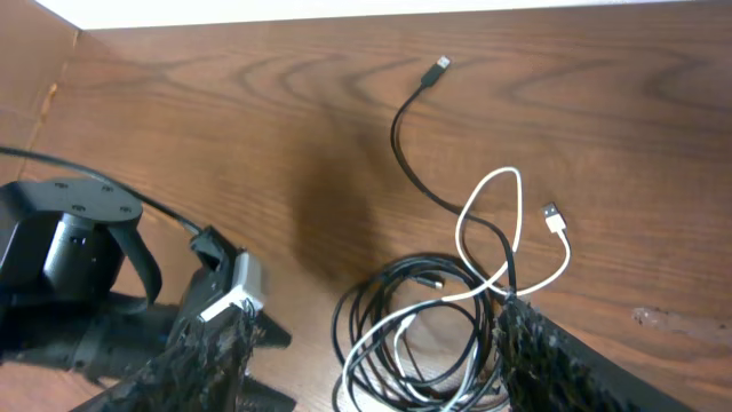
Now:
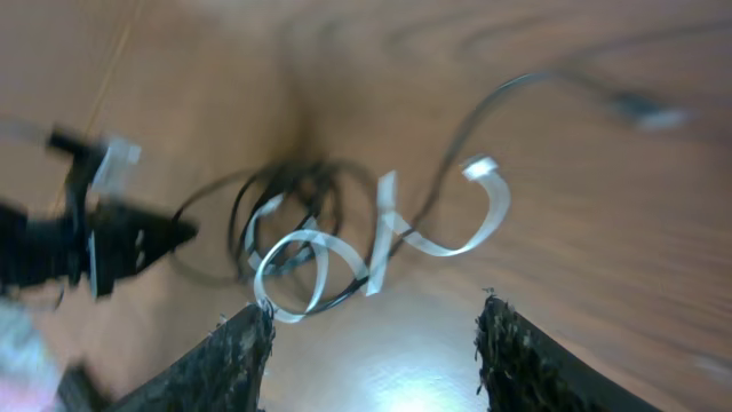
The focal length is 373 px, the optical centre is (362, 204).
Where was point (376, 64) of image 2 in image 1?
[336, 106]
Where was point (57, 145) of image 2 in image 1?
moved
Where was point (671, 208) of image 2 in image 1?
[595, 199]
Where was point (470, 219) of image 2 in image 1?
[443, 230]
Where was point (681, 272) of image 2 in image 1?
[610, 246]
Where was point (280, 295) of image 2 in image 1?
hidden
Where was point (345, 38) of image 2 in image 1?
[303, 85]
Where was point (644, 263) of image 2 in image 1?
[584, 244]
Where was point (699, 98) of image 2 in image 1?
[596, 116]
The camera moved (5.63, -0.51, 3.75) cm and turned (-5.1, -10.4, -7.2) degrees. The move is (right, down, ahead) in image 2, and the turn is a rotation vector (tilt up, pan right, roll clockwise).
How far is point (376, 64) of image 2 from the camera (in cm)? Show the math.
In image 1: (336, 106)
Lens distortion: small
Corrected for the turn = (336, 106) rotated by (5.1, 10.4, 7.2) degrees = (419, 70)
Shift in x = 419 - 376 = 43 px
Pixels from centre = 419 - 362 = 57 px
Depth = (focal length * move right - pixels from centre * move ahead) / shift = (373 * 5.63 - 57 * 3.75) / 43 = (2099.99 - 213.75) / 43 = 1886.24 / 43 = 43.9 cm
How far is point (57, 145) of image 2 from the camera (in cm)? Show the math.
In image 1: it moved, so can't triangulate
Depth by eye ≈ 30.3 cm
